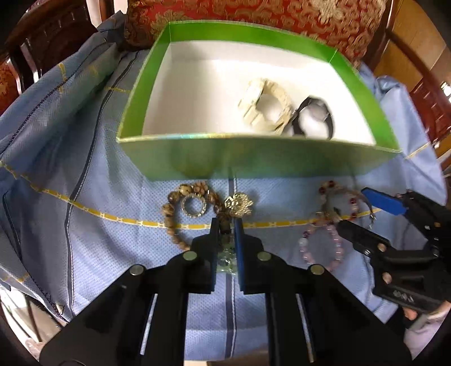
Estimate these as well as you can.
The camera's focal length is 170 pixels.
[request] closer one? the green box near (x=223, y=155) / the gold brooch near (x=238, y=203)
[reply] The green box is closer to the camera.
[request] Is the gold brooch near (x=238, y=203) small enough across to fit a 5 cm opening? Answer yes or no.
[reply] Yes
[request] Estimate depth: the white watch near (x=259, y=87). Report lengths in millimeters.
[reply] It's 155 mm away.
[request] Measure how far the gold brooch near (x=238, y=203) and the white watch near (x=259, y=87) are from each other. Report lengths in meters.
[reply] Around 0.117 m.
